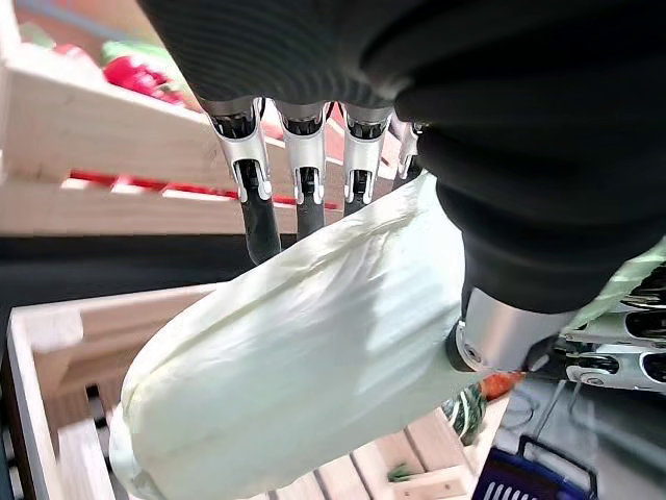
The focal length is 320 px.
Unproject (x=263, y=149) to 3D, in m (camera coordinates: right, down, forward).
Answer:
(-0.033, -0.052, 0.140)

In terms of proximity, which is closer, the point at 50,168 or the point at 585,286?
the point at 585,286

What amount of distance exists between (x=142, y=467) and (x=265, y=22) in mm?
127

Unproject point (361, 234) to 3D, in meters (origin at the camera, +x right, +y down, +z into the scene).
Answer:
(0.008, -0.013, 0.123)

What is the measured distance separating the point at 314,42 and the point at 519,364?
0.092 m

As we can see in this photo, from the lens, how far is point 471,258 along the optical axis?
0.262 feet

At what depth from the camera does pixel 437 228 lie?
0.393 ft

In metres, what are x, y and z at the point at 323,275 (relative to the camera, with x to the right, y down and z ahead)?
(-0.006, 0.002, 0.116)

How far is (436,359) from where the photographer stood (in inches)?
4.34

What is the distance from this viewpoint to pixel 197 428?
0.337ft

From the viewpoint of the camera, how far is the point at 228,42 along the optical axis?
67 mm

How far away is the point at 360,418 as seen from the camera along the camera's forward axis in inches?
4.32

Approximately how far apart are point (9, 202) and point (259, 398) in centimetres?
28.8

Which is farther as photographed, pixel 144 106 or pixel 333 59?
pixel 144 106

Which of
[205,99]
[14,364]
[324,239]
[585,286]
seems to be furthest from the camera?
[14,364]

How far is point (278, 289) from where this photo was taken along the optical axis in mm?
118

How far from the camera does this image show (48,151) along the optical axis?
24.4 cm

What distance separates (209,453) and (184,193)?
0.308 meters

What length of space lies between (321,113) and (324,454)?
130 mm

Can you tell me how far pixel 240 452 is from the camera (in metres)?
0.104

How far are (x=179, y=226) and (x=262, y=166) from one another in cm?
27.7

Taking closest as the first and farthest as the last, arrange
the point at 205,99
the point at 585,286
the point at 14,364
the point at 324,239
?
the point at 585,286
the point at 205,99
the point at 324,239
the point at 14,364

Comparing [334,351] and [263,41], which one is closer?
[263,41]
